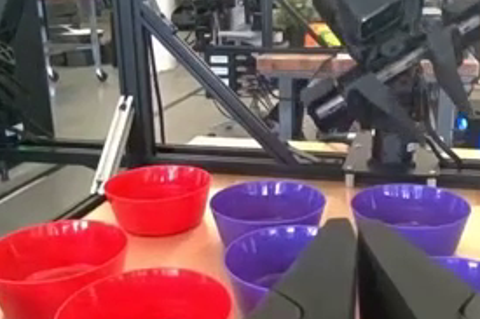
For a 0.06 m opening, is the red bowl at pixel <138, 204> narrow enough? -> nope
